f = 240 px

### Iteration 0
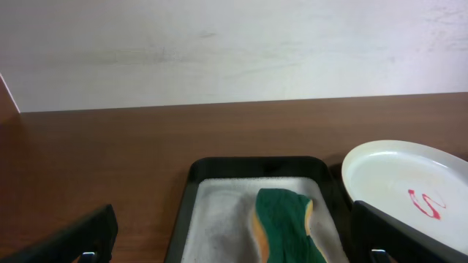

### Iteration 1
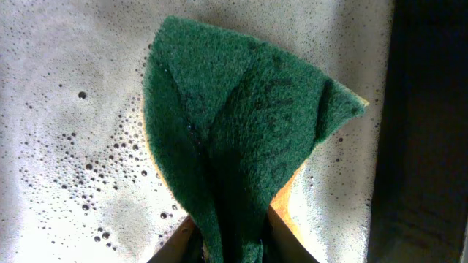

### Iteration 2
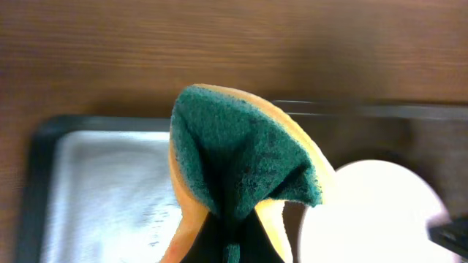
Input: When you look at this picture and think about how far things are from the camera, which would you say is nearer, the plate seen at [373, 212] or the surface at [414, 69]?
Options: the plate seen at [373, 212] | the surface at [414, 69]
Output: the plate seen at [373, 212]
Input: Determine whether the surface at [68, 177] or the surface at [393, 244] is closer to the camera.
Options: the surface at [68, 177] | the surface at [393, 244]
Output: the surface at [68, 177]
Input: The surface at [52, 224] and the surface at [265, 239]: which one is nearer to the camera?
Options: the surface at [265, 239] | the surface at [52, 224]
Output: the surface at [265, 239]
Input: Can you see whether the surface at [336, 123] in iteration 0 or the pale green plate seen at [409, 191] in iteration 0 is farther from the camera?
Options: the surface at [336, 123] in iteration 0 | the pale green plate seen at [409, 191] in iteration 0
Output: the surface at [336, 123] in iteration 0
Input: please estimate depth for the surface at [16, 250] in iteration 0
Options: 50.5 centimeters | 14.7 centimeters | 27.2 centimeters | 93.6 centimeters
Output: 27.2 centimeters
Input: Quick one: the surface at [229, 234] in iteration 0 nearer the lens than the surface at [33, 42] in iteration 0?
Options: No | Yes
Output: Yes
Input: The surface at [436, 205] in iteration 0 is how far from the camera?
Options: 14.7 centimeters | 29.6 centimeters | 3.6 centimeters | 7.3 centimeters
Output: 29.6 centimeters
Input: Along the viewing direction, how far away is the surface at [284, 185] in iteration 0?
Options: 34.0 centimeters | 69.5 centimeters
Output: 34.0 centimeters
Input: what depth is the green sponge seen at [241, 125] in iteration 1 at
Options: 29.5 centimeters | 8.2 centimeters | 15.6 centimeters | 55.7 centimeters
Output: 8.2 centimeters
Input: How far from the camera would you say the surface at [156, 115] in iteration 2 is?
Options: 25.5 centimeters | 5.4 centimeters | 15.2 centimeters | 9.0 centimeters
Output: 25.5 centimeters
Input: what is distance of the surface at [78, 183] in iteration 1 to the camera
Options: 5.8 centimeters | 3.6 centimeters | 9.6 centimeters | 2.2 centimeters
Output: 9.6 centimeters
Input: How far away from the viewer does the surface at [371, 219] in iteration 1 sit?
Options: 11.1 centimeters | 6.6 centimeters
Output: 11.1 centimeters
